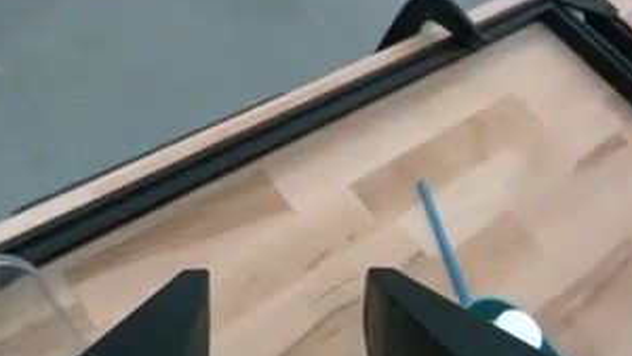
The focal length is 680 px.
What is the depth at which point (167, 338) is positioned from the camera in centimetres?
7.8

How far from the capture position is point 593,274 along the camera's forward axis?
584 mm

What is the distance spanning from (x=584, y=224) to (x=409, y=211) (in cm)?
16.3

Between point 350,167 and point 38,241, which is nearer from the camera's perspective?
point 38,241

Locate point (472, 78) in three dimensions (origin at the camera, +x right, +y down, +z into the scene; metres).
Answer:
(0.145, -0.094, 0.669)

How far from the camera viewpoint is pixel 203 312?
0.294 ft

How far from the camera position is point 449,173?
0.592 m

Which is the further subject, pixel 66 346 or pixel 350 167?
pixel 350 167

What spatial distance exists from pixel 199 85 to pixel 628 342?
130.0cm

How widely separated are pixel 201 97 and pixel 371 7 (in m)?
0.679

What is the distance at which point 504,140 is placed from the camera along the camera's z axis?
2.090 feet

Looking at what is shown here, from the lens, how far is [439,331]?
0.083 metres

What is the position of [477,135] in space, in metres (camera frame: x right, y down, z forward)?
(0.140, -0.037, 0.629)

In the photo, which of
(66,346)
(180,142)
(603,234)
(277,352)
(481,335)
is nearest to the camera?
(481,335)

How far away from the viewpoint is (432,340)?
8.2 centimetres

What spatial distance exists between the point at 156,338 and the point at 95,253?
0.392m

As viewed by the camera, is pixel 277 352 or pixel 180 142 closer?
pixel 277 352

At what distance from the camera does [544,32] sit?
747mm

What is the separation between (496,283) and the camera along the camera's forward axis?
1.787ft

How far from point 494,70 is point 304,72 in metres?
1.175

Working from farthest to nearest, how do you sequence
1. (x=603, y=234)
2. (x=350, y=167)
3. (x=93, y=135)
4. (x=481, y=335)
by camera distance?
(x=93, y=135) > (x=603, y=234) > (x=350, y=167) > (x=481, y=335)

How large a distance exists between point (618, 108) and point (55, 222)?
55.4 cm

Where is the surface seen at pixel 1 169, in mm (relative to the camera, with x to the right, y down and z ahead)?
(-673, -18, 1382)
